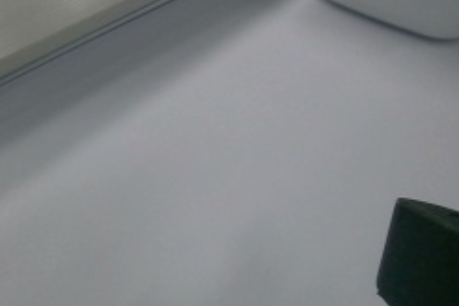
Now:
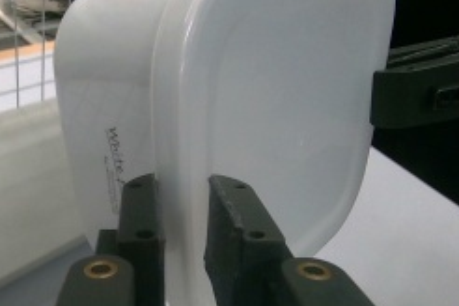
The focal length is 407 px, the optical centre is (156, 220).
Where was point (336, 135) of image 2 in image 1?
out of view
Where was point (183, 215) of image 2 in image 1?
out of view
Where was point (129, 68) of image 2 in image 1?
out of view
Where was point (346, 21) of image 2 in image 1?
out of view
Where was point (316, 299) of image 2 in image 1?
on the gripper
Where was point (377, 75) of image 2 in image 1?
out of view
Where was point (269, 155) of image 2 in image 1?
out of view
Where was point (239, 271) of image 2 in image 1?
on the gripper
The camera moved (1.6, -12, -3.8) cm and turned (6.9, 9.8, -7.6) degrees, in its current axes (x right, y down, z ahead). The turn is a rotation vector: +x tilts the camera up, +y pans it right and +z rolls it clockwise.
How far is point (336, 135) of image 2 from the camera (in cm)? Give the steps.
Match in image 1: out of view, so can't triangulate
Estimated depth ≈ 17.7 cm
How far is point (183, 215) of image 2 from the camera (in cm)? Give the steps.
Match in image 1: out of view, so can't triangulate
Estimated depth ≈ 11.4 cm
